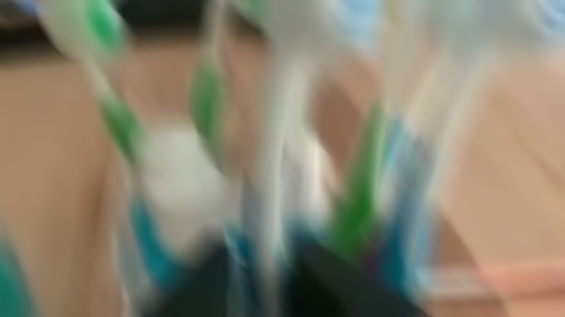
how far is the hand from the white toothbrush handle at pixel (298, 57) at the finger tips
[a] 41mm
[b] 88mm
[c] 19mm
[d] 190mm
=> a
